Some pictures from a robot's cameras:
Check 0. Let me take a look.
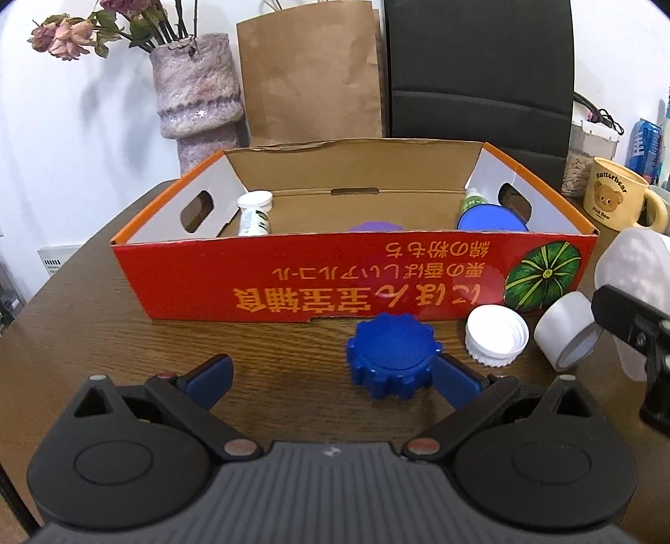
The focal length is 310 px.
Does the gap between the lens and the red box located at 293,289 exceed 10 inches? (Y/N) N.
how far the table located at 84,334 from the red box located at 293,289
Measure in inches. Around 8.0 inches.
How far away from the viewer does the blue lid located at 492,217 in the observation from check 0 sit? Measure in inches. Around 8.8 inches.
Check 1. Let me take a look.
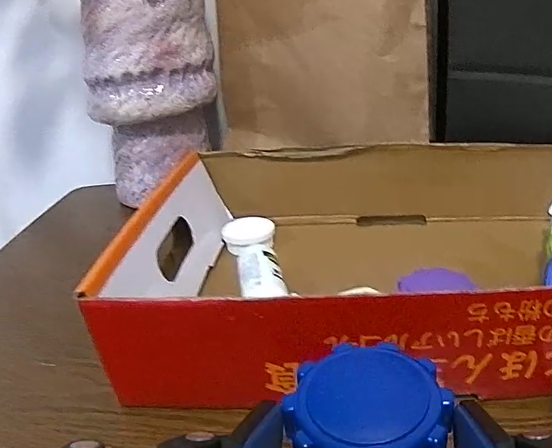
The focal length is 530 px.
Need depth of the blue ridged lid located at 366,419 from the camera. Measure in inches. Around 5.6 inches.
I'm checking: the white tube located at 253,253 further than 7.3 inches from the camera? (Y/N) Y.
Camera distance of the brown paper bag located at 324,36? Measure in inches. Around 18.9 inches.
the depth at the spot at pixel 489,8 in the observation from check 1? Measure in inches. Around 15.6 inches.
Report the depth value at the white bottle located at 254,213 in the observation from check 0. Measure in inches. Around 11.2 inches.
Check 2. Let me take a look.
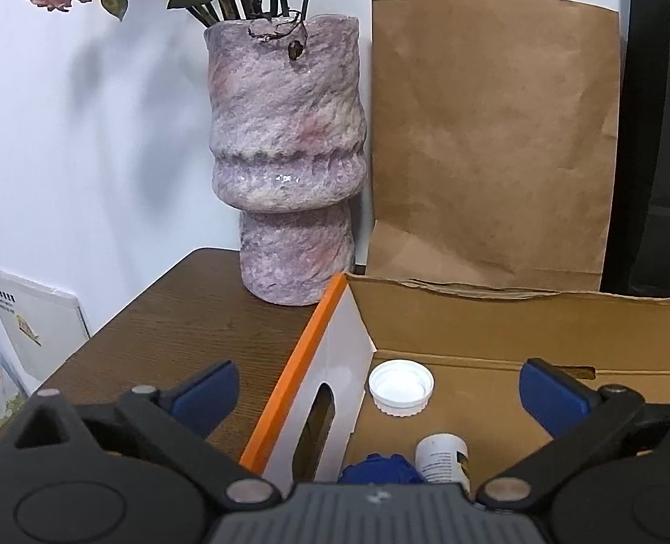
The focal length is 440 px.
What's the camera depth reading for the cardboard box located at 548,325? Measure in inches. Around 11.1 inches.
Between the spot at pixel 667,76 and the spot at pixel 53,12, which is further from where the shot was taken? The spot at pixel 53,12.
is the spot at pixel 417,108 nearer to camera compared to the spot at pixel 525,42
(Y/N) N.
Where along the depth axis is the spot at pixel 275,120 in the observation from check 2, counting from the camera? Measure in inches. Around 11.9 inches.
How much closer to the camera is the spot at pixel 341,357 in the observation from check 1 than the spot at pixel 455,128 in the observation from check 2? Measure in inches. 6.3 inches.
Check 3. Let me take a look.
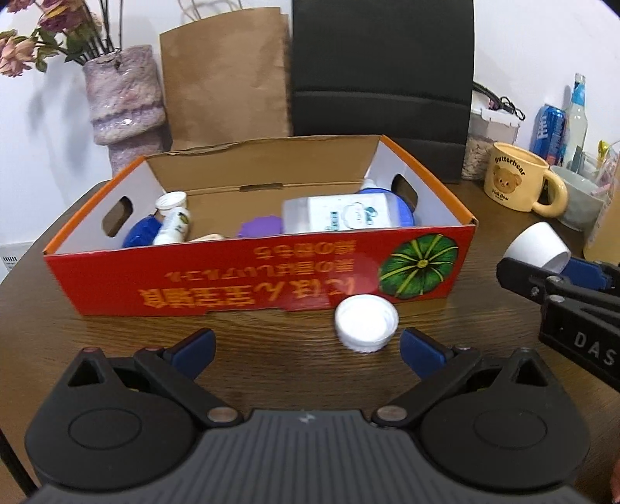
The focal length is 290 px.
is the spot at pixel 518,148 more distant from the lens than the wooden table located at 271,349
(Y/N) Y.
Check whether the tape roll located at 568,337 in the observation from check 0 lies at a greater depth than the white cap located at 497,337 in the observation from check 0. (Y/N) N.
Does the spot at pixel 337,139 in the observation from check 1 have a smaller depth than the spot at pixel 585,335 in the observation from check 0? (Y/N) N.
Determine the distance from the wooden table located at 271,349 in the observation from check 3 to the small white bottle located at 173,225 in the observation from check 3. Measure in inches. Around 6.4 inches.
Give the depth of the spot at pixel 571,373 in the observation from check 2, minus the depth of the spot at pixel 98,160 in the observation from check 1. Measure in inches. -14.6 inches.
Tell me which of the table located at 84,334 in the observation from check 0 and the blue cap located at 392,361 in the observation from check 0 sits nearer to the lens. The blue cap.
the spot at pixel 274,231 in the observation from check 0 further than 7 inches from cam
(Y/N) Y.
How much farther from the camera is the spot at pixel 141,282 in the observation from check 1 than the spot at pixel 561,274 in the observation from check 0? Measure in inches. 5.2 inches.
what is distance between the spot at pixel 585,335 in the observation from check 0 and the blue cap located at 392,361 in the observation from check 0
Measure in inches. Around 4.8 inches.
